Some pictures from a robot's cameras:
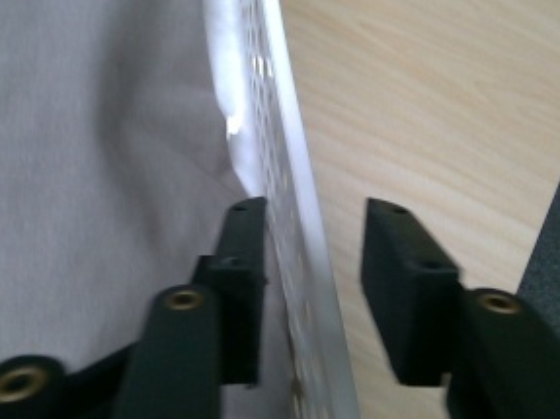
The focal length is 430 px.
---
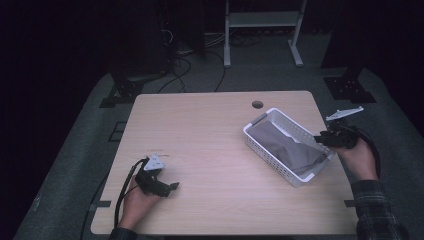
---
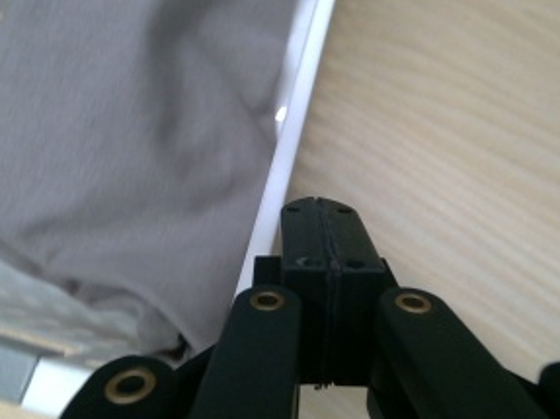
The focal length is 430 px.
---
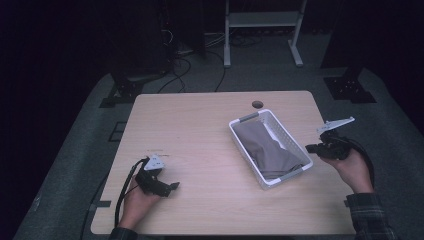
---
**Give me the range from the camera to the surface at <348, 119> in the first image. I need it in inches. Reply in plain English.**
That's 8.5in.

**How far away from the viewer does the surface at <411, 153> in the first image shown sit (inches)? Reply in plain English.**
8.3in, roughly.

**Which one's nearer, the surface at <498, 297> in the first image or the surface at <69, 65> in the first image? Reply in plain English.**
The nearer one is the surface at <498, 297> in the first image.

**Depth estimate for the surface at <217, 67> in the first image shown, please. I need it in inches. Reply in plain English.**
8.5in, roughly.

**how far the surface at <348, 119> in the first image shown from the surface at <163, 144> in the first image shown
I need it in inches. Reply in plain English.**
It comes to 3.6in.

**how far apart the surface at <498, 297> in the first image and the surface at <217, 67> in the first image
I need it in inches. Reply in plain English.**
My estimate is 7.2in.

